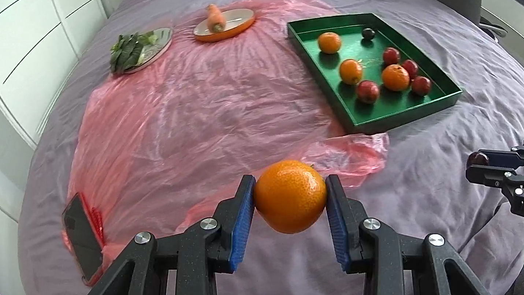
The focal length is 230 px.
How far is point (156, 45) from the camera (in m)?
0.56
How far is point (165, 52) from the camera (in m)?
0.49
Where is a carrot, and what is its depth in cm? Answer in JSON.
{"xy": [216, 22], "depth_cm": 49.0}
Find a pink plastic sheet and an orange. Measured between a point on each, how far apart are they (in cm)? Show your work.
Pink plastic sheet: pixel (170, 136), depth ≈ 30.9 cm
Orange: pixel (290, 192), depth ≈ 10.0 cm
Difference across the image ≈ 18.0 cm
Depth difference = 30.9 - 10.0 = 20.9 cm
Total distance = sqrt(difference across the image^2 + depth difference^2) = sqrt(18.0^2 + 20.9^2) = 27.6 cm
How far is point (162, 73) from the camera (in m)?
0.42
